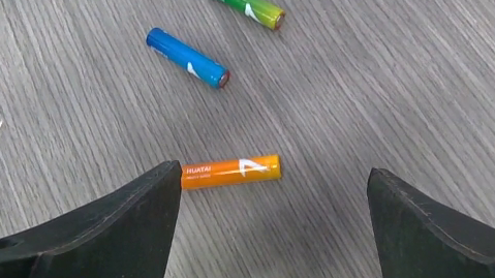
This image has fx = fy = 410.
How big is the gap between the gripper tips and the slim green battery located at (244,0) in cm?
8.8
Right or left: which way to slide the gripper toward the slim blue battery located at (187,57)?
left
Left/right offset of the slim orange cylindrical battery located at (230,171) with respect to the end effector in cm? Count right as positive.
-1.8
What is the forward (approach-axis) distance from the jaw tips to the slim blue battery located at (187,57) in cm?
5.9
would 2.8 centimetres of forward travel leave the gripper short of the slim orange cylindrical battery located at (230,171)
no
